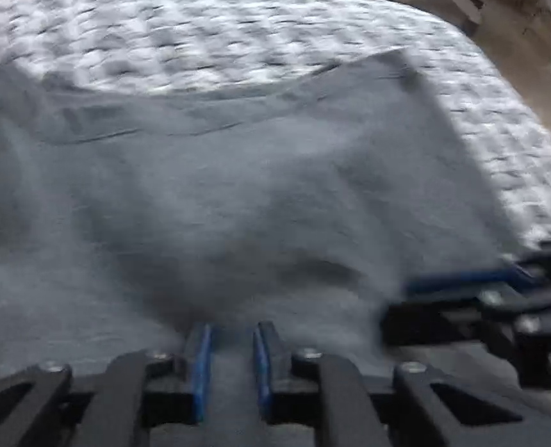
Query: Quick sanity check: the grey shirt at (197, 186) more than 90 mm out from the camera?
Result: yep
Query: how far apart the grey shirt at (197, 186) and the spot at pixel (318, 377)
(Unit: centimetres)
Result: Straight line: 11.8 cm.
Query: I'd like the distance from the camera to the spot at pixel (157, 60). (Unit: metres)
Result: The spot at pixel (157, 60) sits about 0.278 m away.
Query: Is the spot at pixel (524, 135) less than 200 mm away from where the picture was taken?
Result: nope
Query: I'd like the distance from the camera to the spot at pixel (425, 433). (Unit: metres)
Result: I'd say 0.078 m.
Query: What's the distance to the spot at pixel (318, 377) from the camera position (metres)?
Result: The depth is 0.102 m.
